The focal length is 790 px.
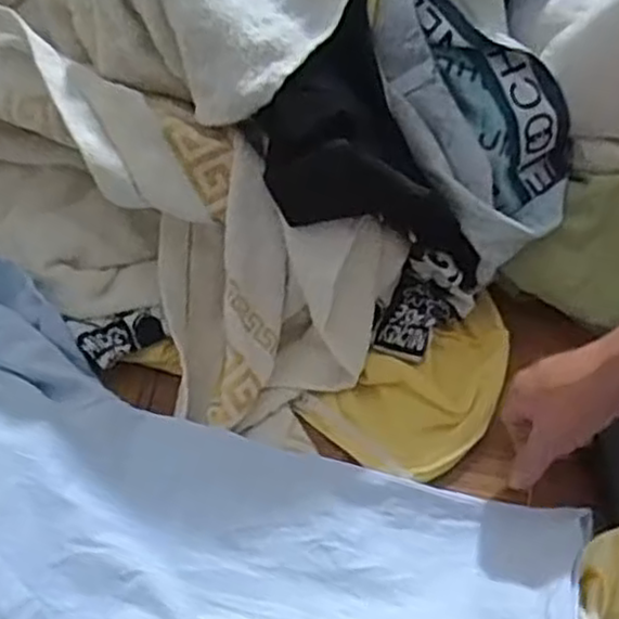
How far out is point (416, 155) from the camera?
59.6 centimetres

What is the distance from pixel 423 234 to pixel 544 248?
3.95 inches

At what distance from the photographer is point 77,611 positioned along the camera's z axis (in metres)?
0.51

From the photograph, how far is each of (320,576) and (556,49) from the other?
41.7 cm

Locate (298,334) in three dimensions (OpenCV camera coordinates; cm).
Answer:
(-0.9, 2.1, 63.7)

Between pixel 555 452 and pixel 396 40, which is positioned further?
pixel 396 40

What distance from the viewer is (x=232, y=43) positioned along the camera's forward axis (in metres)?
0.56

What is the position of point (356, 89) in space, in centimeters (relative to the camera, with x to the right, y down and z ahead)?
(3.3, -15.5, 58.6)

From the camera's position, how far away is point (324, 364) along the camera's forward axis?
2.045 ft

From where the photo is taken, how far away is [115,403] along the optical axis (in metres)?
0.60

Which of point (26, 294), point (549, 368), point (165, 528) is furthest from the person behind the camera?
point (26, 294)

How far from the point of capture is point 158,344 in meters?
0.64

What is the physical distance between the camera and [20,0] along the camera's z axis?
63.5cm

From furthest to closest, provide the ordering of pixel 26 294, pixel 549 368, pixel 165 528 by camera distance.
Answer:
1. pixel 26 294
2. pixel 165 528
3. pixel 549 368

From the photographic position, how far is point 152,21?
1.919ft

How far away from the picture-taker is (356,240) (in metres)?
0.60

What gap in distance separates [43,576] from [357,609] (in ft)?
0.71

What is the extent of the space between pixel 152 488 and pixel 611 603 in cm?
32.9

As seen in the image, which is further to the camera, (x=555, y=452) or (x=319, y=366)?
(x=319, y=366)

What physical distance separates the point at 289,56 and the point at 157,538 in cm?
35.5

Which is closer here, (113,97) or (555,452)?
(555,452)

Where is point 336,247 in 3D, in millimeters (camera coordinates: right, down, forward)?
(20, -44, 585)

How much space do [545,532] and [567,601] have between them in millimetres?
95
